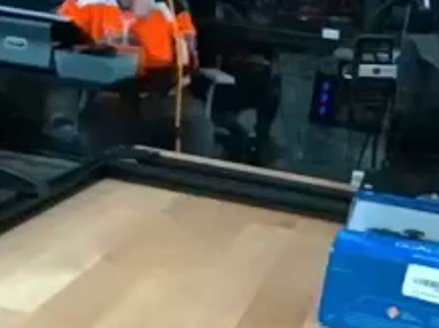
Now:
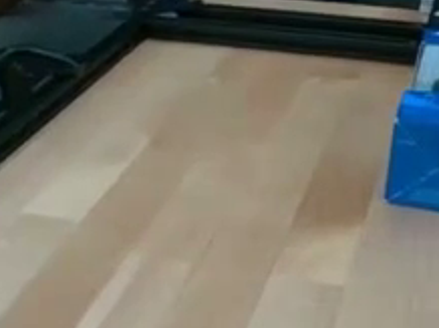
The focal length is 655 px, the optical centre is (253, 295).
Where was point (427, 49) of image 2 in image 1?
[359, 204]
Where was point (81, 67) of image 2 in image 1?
[44, 190]
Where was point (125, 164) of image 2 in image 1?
[78, 271]
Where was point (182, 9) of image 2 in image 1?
[141, 157]
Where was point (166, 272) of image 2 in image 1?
out of view
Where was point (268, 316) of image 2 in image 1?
out of view
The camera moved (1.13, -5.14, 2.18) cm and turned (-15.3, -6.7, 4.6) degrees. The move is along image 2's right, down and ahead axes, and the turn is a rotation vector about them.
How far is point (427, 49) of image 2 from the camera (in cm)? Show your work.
Same point in image 1: (359, 204)
Lens distortion: small
Corrected for the turn = (359, 204) rotated by (15.3, 6.7, -4.6) degrees = (436, -4)
Parallax in y = -4 - 49 = -53 px
Pixels from centre = -4 - 295 = -299 px
Depth = (focal length × move down - pixels from centre × move ahead) / parallax = (655 × (-5.14) - (-299) × 2.18) / (-53) = (-3366.7 - (-651.82)) / (-53) = -2714.88 / (-53) = 51.2 cm
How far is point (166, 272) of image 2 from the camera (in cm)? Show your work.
Same point in image 1: out of view, so can't triangulate
Depth ≈ 40.3 cm
